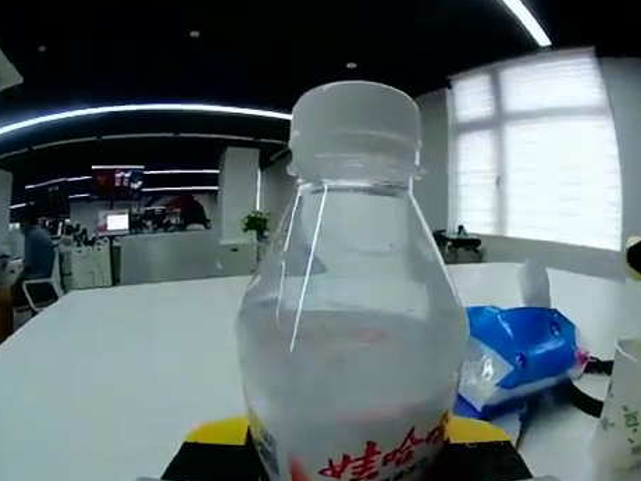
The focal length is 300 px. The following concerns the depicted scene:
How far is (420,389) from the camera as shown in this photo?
57 mm

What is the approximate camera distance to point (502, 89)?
88.04 inches

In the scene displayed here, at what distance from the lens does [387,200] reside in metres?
0.069

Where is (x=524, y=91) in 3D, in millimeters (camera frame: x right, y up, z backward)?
(1825, 1498, -2015)

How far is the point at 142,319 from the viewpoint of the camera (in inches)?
17.43

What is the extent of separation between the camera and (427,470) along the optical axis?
0.061 m

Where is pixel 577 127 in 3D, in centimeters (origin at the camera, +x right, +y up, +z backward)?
(203.4, 104.4, -159.5)

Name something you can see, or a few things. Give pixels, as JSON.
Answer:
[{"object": "clear ribbed plastic bottle", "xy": [351, 346]}]

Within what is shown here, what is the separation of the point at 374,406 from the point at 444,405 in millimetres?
21

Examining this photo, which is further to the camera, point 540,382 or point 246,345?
point 540,382

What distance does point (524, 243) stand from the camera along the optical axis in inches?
82.63

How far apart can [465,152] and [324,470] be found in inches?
126.16

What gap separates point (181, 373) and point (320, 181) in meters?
0.291

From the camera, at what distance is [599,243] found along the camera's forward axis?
1.472 meters

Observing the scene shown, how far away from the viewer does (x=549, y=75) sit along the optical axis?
174.8 cm

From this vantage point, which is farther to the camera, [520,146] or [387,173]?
[520,146]

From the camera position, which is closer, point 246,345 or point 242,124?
point 246,345

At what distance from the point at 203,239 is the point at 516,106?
2802 millimetres
